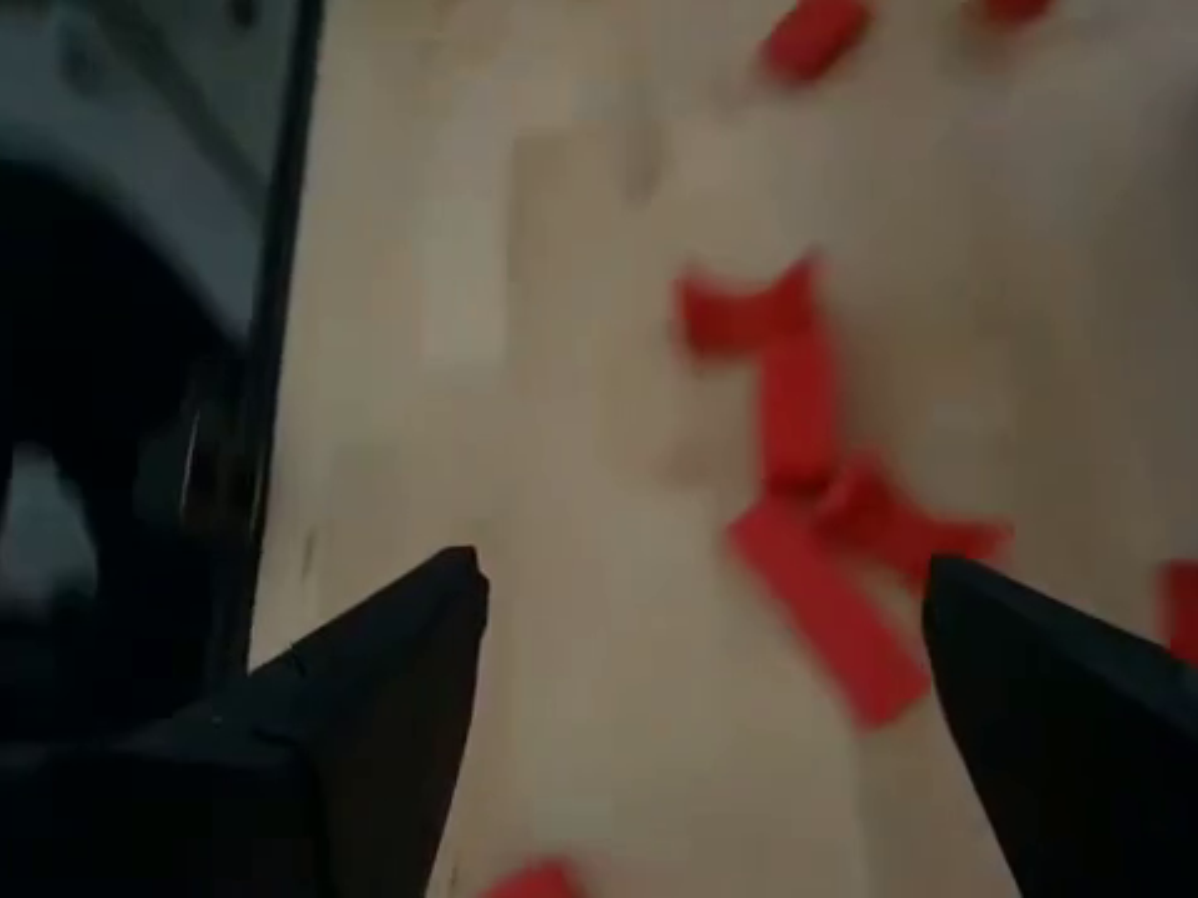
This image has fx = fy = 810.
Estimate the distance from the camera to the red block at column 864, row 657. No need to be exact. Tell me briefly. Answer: Close to 29 cm.
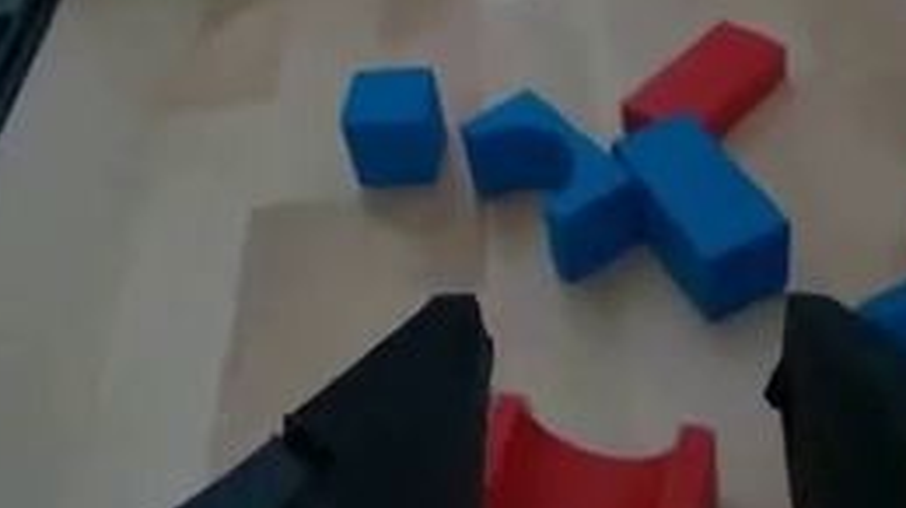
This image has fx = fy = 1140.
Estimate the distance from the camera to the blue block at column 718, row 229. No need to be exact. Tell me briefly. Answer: Close to 33 cm.
